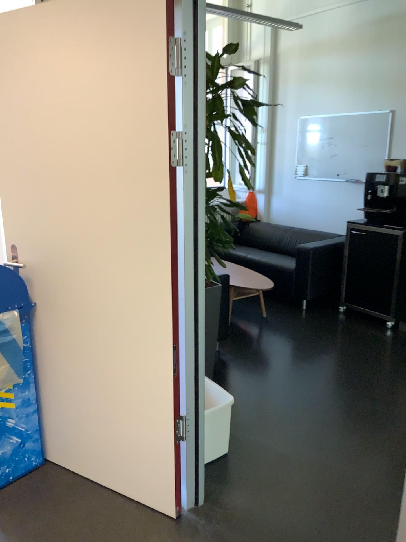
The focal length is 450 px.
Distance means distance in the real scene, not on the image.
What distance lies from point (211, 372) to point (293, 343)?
108cm

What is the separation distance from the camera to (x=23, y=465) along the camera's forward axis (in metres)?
2.19

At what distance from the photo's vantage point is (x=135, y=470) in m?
2.03

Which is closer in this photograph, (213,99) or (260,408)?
(213,99)

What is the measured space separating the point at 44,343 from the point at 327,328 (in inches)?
106

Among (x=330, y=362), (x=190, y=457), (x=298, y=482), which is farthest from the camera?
(x=330, y=362)

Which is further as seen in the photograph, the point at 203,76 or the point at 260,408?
the point at 260,408

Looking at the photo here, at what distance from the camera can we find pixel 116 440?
206 centimetres

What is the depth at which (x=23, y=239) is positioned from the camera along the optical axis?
2094mm

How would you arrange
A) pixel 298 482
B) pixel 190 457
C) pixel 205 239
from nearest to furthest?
pixel 190 457
pixel 298 482
pixel 205 239

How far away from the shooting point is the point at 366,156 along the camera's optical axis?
460 centimetres

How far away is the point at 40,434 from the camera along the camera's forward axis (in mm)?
2283

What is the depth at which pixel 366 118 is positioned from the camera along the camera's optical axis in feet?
14.8

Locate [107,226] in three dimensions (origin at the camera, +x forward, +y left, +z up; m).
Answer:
(1.81, 0.38, 0.15)

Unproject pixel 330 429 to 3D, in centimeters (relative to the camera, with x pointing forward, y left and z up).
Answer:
(258, -73, -94)

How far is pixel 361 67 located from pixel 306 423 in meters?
3.53

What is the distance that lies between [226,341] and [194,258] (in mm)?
1977

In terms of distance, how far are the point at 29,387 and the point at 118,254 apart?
2.87 feet

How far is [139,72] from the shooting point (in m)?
1.58

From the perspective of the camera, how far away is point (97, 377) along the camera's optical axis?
2031mm

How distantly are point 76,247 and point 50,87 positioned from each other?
651 millimetres

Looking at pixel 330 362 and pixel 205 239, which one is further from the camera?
pixel 330 362

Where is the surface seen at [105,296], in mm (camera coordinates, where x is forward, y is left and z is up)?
(1896, 404, -131)
